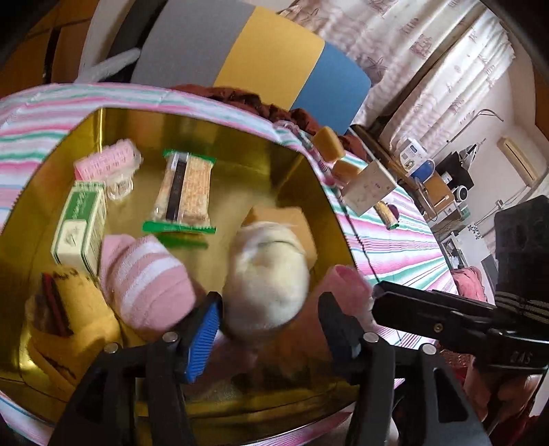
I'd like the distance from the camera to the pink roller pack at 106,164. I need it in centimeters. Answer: Approx. 13.7 cm.
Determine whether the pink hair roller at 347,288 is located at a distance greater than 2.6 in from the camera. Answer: Yes.
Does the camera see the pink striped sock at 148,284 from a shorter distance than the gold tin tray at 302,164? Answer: Yes.
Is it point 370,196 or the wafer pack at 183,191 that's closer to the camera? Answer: The wafer pack at 183,191.
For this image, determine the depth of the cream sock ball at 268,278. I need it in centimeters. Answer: Approx. 10.9 cm.
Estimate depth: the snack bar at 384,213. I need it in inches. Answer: Approx. 17.6 in.
